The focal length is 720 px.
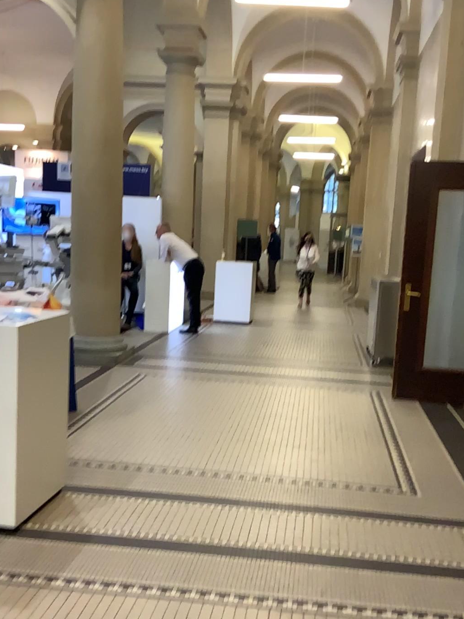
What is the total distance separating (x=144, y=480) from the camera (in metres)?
4.18

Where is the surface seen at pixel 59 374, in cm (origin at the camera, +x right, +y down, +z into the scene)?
(-92, 35, 390)

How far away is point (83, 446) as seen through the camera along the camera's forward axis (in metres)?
4.75

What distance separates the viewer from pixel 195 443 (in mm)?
4978

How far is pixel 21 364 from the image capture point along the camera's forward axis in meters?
3.47

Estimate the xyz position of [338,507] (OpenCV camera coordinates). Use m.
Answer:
(0.57, 1.06, 3.83)

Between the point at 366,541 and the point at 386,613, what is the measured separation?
0.65 metres

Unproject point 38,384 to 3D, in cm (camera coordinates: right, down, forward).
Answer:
(-97, 38, 367)

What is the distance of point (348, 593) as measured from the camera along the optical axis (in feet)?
9.69

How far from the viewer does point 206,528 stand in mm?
3547

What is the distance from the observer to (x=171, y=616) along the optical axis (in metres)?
2.72

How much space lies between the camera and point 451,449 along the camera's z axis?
4.74 meters

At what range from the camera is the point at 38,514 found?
3646mm
